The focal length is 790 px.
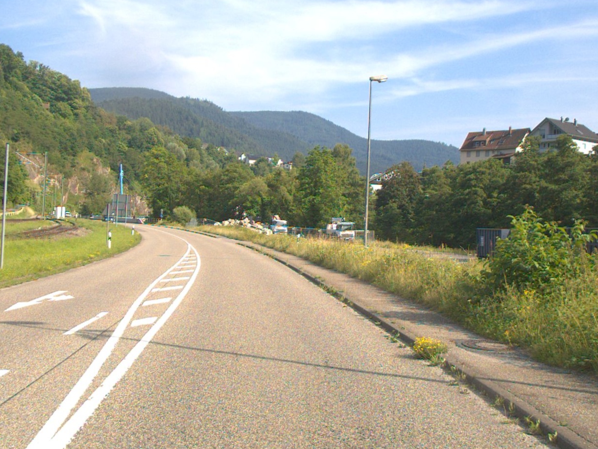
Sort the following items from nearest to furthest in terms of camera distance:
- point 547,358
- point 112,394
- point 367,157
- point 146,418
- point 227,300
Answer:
point 146,418, point 112,394, point 547,358, point 227,300, point 367,157

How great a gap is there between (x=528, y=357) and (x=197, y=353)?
4039 millimetres

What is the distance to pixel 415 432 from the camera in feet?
20.4

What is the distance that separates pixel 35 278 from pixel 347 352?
50.9ft

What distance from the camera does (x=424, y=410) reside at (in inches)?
273

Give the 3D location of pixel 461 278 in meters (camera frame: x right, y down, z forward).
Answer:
(3.08, 0.97, 15.11)

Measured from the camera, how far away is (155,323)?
12687mm

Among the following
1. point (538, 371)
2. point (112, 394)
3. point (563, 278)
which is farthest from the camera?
point (563, 278)

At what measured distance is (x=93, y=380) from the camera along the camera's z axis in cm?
791

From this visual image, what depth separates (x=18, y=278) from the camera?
21.9 meters

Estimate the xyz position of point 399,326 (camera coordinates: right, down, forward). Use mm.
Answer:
(1572, 1511, 12428)

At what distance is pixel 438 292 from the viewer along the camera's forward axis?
15661 mm

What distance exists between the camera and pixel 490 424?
649cm

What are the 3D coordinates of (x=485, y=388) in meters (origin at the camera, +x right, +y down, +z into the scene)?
(1.82, 1.53, 7.79)

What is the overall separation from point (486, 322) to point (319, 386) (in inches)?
195

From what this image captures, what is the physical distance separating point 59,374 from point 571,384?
5248 millimetres

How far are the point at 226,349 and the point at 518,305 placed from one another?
4.38 metres

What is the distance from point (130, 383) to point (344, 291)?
11041 mm

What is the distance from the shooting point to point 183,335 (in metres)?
11.5

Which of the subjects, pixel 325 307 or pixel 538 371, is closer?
pixel 538 371

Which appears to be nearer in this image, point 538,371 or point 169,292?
point 538,371

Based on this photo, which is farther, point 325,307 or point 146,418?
point 325,307

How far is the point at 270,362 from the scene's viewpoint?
9.32m
